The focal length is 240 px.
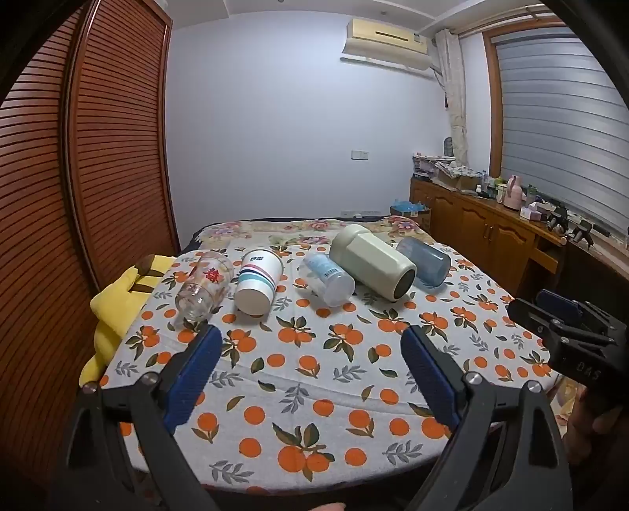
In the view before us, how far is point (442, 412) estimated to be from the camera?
0.209ft

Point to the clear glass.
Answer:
(205, 285)

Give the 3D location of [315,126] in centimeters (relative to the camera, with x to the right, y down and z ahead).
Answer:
(2.7, -124.1, 197.9)

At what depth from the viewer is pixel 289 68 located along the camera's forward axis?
5.516 ft

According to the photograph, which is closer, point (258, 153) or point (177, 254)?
point (177, 254)

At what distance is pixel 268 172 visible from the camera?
2120mm

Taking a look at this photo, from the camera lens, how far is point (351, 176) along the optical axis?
223.8 cm

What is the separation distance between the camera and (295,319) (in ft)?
1.082

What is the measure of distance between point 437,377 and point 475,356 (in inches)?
10.35

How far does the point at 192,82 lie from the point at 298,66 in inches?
39.24

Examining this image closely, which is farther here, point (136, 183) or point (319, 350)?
point (136, 183)

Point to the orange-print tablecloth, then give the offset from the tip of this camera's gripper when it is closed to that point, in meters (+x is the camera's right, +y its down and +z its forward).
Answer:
(315, 377), offset (0.003, 0.092, 0.111)

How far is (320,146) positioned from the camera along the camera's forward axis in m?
2.076

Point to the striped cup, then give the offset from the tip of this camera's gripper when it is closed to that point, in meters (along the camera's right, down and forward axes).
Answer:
(260,281), offset (-0.071, -0.007, 0.189)

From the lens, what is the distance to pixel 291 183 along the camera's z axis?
219.9 cm

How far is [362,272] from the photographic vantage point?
37.5cm

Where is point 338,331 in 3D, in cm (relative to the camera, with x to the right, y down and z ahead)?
(3.4, 9.4, 31.0)

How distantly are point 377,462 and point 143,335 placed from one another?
1.070 ft

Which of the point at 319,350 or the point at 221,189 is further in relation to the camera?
the point at 221,189

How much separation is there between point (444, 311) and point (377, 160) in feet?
7.172
